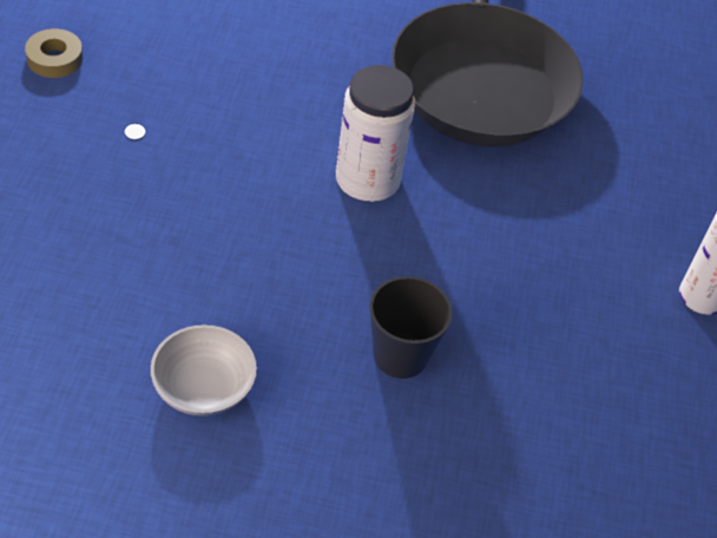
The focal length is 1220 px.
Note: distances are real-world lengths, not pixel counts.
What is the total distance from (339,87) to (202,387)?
47.5 cm

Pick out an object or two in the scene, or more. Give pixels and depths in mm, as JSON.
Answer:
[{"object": "jar", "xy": [375, 132], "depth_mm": 1327}, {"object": "bowl", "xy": [203, 369], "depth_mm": 1251}, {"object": "pan", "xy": [487, 71], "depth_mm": 1575}]

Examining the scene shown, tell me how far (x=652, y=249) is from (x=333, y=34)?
1.641 ft

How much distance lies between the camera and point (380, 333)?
3.981ft

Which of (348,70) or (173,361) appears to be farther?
(348,70)

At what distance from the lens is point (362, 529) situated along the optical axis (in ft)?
3.81

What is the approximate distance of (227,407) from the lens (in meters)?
1.19

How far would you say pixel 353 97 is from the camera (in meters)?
1.32

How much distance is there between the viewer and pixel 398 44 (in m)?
1.53

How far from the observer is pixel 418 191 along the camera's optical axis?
1439 millimetres

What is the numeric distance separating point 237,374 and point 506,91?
0.55 m

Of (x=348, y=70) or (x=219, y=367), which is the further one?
(x=348, y=70)

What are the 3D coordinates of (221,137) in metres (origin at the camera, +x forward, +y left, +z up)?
(1.462, 0.164, 0.157)

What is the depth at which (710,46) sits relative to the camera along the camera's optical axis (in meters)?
1.66

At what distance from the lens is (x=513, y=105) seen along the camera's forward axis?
154.0 centimetres

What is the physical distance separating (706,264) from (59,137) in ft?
2.46

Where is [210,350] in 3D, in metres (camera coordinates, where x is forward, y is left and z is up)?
(1.260, 0.152, -0.084)

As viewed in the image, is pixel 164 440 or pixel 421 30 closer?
pixel 164 440
